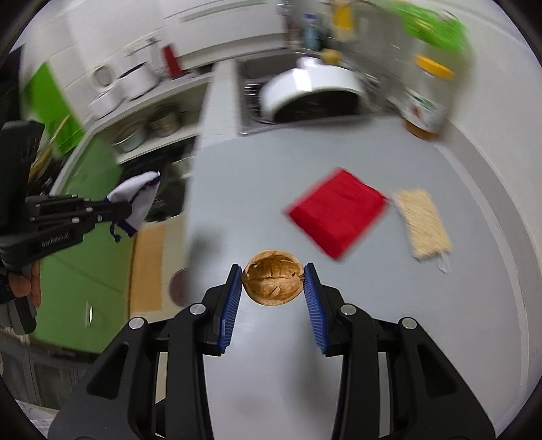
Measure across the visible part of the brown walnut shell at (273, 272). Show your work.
Actual size ≈ 3.5 cm
Edges: (273, 249), (273, 306)
Apparent size = 306 - 249 = 57 px
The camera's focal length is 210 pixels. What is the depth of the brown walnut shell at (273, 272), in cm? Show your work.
Distance from the camera = focal length * actual size / apparent size = 210 * 3.5 / 57 = 12.9 cm
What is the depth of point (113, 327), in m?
0.828
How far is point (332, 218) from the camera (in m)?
0.261
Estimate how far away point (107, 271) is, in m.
0.933
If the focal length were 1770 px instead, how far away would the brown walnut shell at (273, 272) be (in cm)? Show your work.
Distance from the camera = focal length * actual size / apparent size = 1770 * 3.5 / 57 = 108.7 cm
